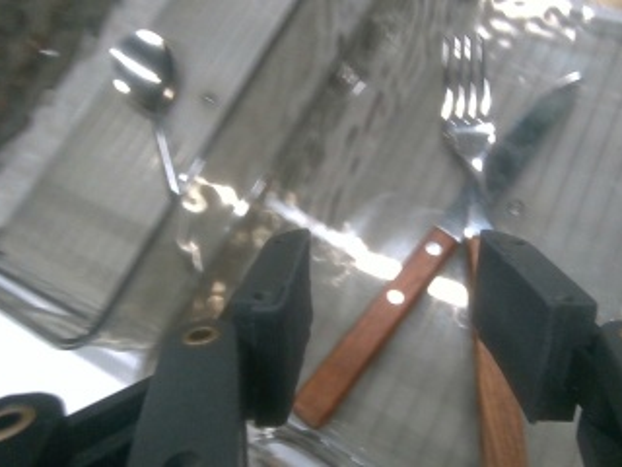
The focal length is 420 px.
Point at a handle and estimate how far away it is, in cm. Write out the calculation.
Position in the image: (333, 378)
Edge pixels: (304, 418), (443, 231)
Size in the image = sqrt((443 - 304)**2 + (418 - 231)**2) = 233 px
True size ~ 9.9 cm
Depth = focal length * true size / size in the image = 420 * 9.9 / 233 = 17.8 cm
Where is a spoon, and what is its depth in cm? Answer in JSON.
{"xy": [142, 55], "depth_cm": 23.7}
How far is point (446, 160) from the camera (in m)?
0.212
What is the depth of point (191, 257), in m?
0.154
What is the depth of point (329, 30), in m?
0.186
